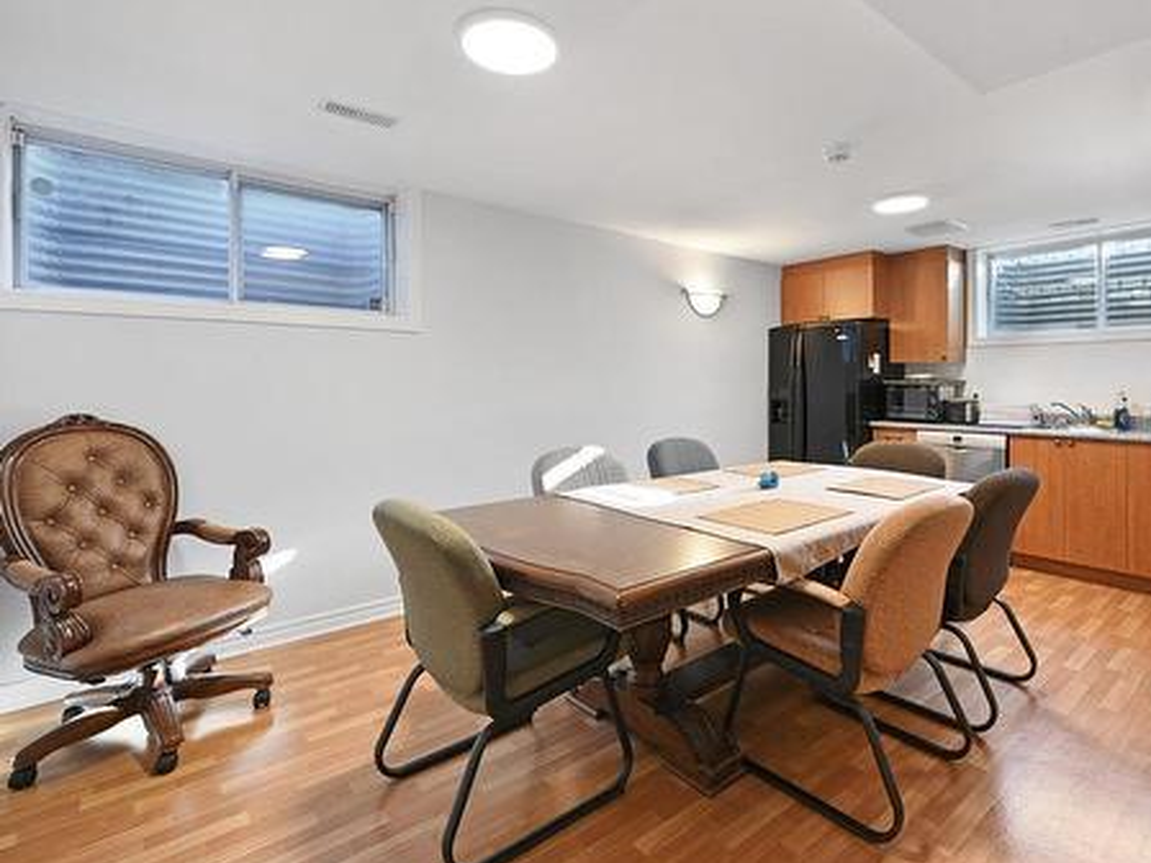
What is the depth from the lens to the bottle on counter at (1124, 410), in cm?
396.9
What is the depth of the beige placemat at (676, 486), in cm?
265.2
